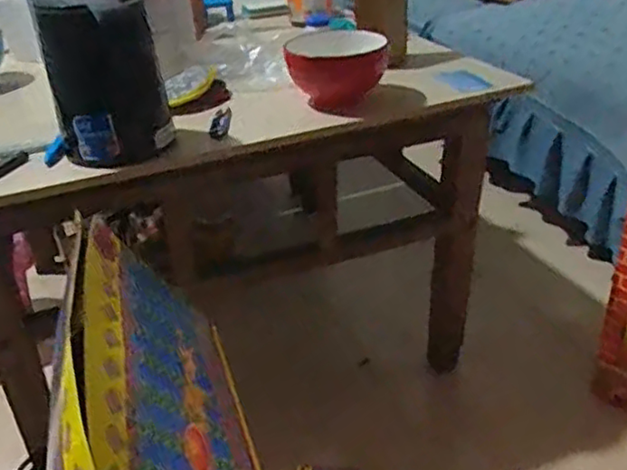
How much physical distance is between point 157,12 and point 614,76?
34.60 inches

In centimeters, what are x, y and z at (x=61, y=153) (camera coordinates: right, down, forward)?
(-29.1, -9.5, 73.2)

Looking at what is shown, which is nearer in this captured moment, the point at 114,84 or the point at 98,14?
the point at 98,14

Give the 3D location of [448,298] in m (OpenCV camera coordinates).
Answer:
(0.229, 0.108, 1.073)

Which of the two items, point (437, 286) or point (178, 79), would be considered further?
point (437, 286)

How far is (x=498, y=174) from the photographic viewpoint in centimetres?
166.0

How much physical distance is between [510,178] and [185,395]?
4.701 feet

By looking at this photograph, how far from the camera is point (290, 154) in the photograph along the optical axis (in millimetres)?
834

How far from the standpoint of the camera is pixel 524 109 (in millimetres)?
1422

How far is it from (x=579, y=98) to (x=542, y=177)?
0.647 ft

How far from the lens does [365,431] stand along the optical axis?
1.062m

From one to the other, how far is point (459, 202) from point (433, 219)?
4.7 cm

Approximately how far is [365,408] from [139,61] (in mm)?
683

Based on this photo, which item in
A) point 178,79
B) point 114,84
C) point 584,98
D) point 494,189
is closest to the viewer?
point 114,84

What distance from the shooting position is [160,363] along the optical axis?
36.6cm

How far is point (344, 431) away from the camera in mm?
1043

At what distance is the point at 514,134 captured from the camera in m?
1.466

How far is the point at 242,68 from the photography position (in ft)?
3.011

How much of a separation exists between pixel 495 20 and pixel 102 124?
3.963 feet

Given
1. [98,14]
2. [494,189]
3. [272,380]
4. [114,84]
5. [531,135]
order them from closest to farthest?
[98,14] → [114,84] → [272,380] → [531,135] → [494,189]

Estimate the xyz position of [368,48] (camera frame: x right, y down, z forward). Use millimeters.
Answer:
(69, -234, 792)

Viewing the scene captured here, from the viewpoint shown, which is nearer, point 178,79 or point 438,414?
point 178,79

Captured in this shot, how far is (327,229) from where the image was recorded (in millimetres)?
906
